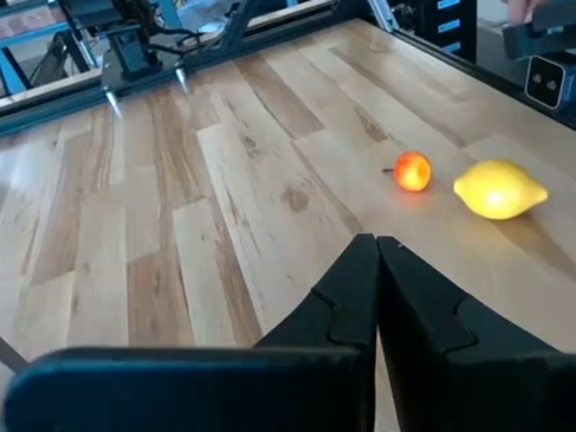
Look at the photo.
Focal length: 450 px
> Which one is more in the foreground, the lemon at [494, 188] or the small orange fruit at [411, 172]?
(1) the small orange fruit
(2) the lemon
2
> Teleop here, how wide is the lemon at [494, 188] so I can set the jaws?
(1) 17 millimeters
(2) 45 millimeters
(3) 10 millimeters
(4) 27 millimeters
2
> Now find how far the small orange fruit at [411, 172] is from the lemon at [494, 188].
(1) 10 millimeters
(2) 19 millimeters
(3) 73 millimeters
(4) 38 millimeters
3
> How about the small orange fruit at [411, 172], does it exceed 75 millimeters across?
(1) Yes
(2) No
2
